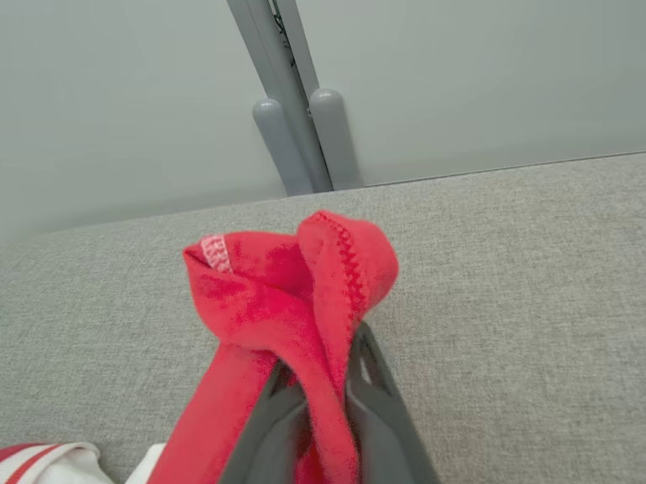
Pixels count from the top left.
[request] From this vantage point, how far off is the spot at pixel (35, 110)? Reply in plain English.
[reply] Measured from the camera, the spot at pixel (35, 110) is 0.558 m away.
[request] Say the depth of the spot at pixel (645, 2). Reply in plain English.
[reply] The estimated depth of the spot at pixel (645, 2) from the camera is 0.395 m.
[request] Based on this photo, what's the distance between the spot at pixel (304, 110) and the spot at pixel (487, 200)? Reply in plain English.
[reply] Straight-line distance, the spot at pixel (304, 110) to the spot at pixel (487, 200): 0.374 m.
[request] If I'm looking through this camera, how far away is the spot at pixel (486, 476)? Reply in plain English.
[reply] In camera coordinates, the spot at pixel (486, 476) has a depth of 0.118 m.
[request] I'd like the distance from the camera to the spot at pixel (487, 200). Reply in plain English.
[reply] The spot at pixel (487, 200) lies at roughly 0.202 m from the camera.
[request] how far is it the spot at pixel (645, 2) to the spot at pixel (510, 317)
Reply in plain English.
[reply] The straight-line distance between the spot at pixel (645, 2) and the spot at pixel (510, 317) is 0.413 m.
